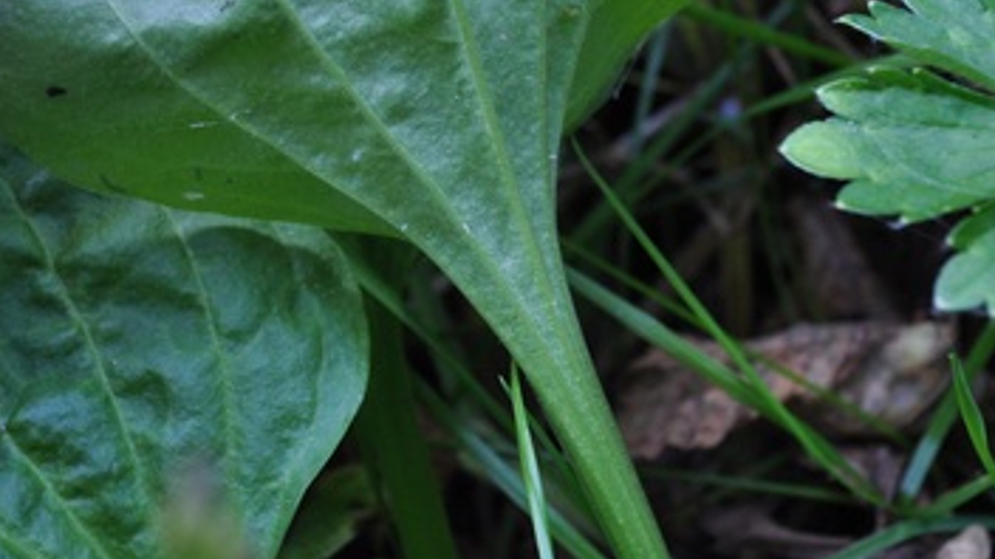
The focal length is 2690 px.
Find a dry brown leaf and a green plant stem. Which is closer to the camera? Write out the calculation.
Dry brown leaf: pixel (798, 379), depth ≈ 25.9 cm
Green plant stem: pixel (617, 495), depth ≈ 23.2 cm
Compare the depths: 23.2 < 25.9
Answer: green plant stem
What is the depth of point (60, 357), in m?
0.242
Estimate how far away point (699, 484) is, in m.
0.280
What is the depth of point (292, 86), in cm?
23.5
